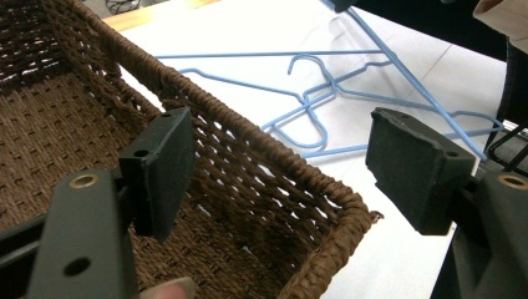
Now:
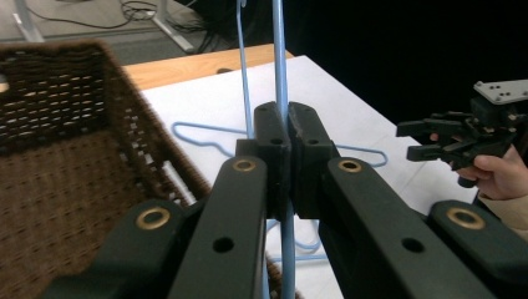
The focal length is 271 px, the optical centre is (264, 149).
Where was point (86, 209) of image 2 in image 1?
[54, 145]
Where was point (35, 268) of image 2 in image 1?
[2, 202]
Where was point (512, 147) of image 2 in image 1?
out of view
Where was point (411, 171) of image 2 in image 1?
[428, 62]
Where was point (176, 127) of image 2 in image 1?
hidden
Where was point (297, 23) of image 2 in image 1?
out of view
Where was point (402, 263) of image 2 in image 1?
on the gripper
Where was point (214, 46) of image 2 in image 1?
hidden
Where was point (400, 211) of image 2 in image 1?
on the gripper
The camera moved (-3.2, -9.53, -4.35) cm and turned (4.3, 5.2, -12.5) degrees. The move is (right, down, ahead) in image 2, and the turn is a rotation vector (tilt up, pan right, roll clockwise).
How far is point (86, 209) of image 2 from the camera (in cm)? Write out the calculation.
Same point in image 1: (54, 145)
Lens distortion: small
With the camera's turn undone = (54, 145) rotated by (-4.3, -5.2, 12.5) degrees = (17, 114)
Shift in y = 114 - 209 = -95 px
Pixels from centre = 114 - 149 = -35 px
Depth = (focal length * move down - pixels from centre * move ahead) / shift = (271 * (-9.53) - (-35) * (-4.35)) / (-95) = (-2582.63 - 152.25) / (-95) = -2734.88 / (-95) = 28.8 cm
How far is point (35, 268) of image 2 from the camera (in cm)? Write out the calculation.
Same point in image 1: (2, 202)
Lens distortion: small
With the camera's turn undone = (2, 202) rotated by (-4.3, -5.2, 12.5) degrees = (-62, 162)
Shift in y = 162 - 268 = -106 px
Pixels from centre = 162 - 149 = 13 px
Depth = (focal length * move down - pixels from centre * move ahead) / shift = (271 * (-9.53) - 13 * (-4.35)) / (-106) = (-2582.63 - (-56.55)) / (-106) = -2526.08 / (-106) = 23.8 cm
